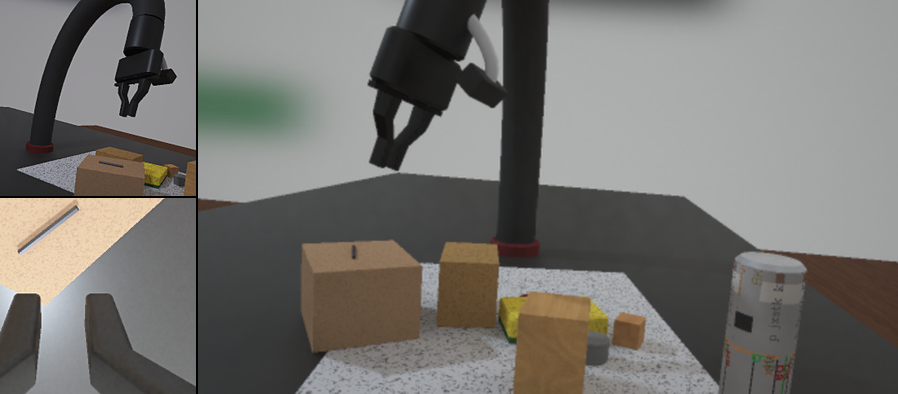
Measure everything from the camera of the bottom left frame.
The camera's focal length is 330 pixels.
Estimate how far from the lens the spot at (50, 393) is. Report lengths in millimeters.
511 mm.
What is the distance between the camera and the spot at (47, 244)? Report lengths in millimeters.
211 mm.
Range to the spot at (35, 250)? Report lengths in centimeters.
21 cm.
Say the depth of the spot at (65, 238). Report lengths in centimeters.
21 cm.
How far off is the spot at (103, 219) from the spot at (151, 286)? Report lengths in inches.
8 in.
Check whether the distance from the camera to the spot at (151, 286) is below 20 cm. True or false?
False.
